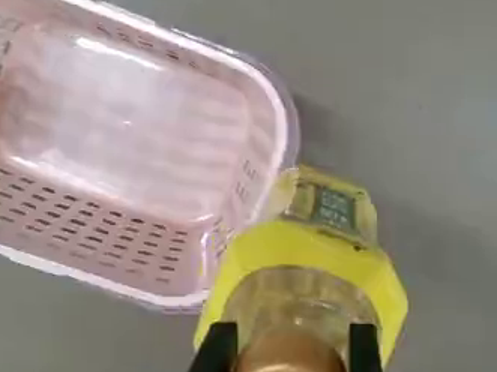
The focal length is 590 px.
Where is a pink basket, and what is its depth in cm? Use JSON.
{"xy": [47, 129], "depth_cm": 56.7}
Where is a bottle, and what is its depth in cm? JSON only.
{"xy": [308, 272], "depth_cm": 17.1}
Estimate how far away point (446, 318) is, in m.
0.65
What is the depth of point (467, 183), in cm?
63.6
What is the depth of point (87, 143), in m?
0.57
